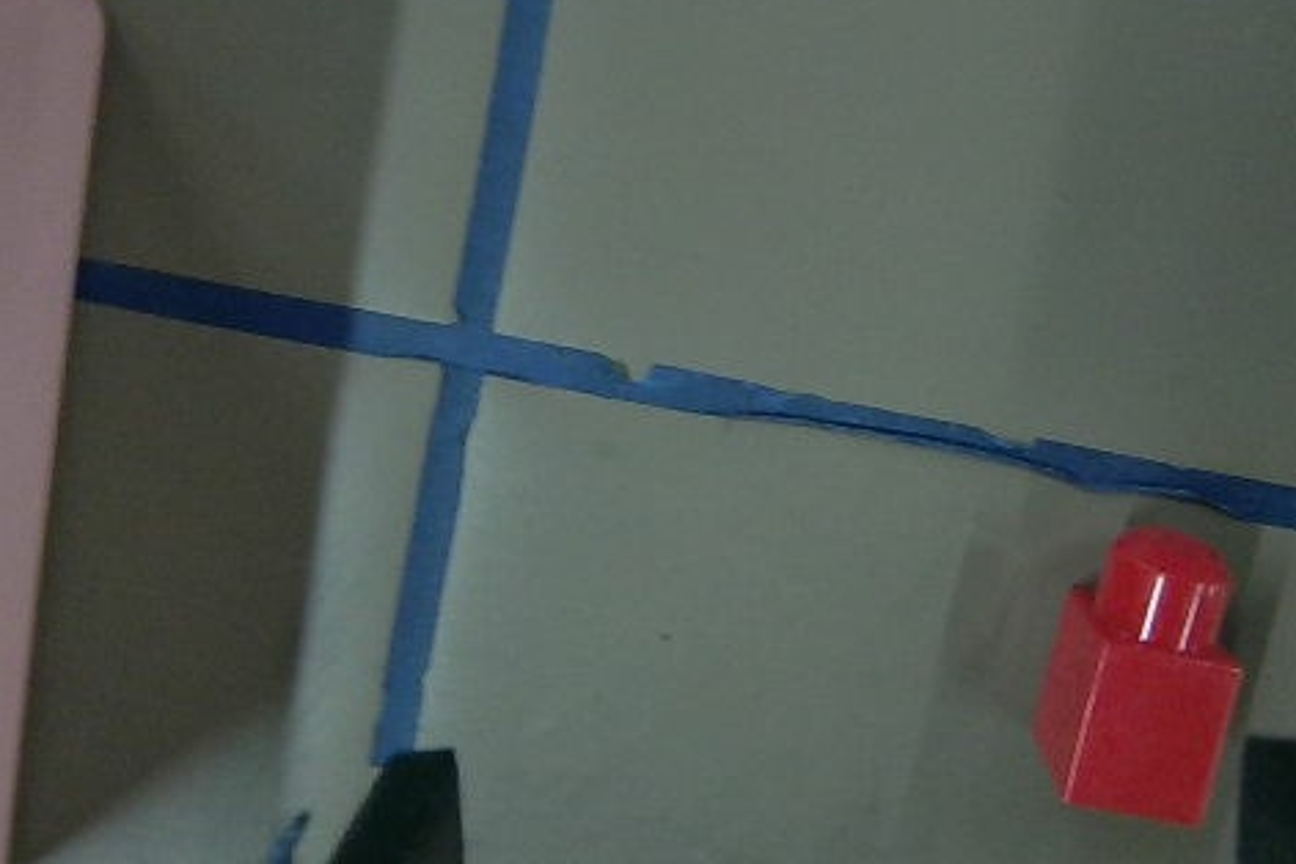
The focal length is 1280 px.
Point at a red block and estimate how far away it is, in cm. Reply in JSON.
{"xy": [1143, 681], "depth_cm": 26.8}
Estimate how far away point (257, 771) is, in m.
0.305
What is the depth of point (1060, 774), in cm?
27.6
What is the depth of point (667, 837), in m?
0.307
